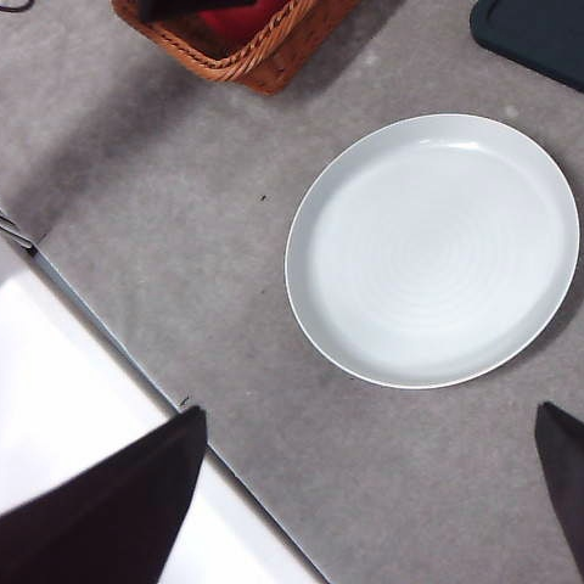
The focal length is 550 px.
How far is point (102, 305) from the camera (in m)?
0.43
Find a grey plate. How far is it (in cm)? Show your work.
Pixel: (434, 250)
Endpoints: (285, 251), (578, 251)
Apparent span = 578 - 285 = 293 px
Actual span ≈ 18.5 cm
Distance from the camera = focal length · actual span / apparent span = 550 · 18.5 / 293 = 34.7 cm
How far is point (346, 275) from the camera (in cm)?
36.7
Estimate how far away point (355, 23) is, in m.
0.45
